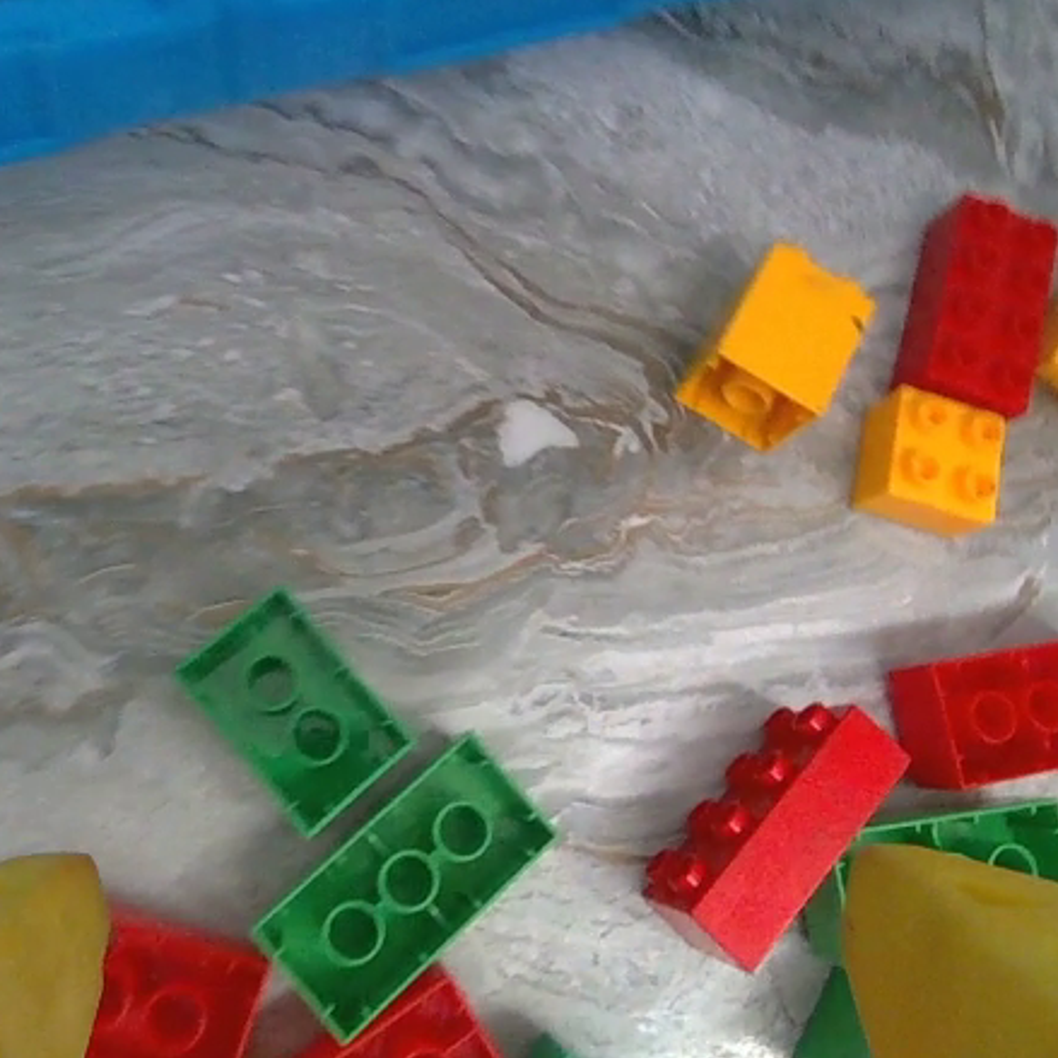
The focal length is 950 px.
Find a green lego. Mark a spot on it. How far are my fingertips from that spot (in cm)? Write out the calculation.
Where the fingertips would meet: pixel (470, 904), depth: about 9.3 cm
Green lego: pixel (379, 909), depth: about 21.1 cm
Forward = object depth - fingertip depth = 21.1 - 9.3 = 11.8 cm
Right of the fingertips: about -1.9 cm
Down from the fingertips: about 4.6 cm
Distance = sqrt(forward^2 + right^2 + down^2) = sqrt(11.8^2 + (-1.9)^2 + 4.6^2) = 12.8 cm
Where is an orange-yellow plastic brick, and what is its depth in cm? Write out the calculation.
Location: (765, 379)
Edge pixels: (729, 432), (830, 273)
Span in the image = sqrt((830 - 729)^2 + (432 - 273)^2) = 188 px
Real span: about 4.9 cm
Distance from the camera = focal length * real span / span in the image = 950 * 4.9 / 188 = 24.8 cm
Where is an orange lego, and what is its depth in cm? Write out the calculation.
Location: (931, 456)
Edge pixels: (920, 528), (942, 395)
Span in the image = sqrt((942 - 920)^2 + (528 - 395)^2) = 135 px
Real span: about 3.7 cm
Distance from the camera = focal length * real span / span in the image = 950 * 3.7 / 135 = 26.0 cm
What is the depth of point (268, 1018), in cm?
21.5
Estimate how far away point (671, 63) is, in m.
0.293
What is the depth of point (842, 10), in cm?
30.9
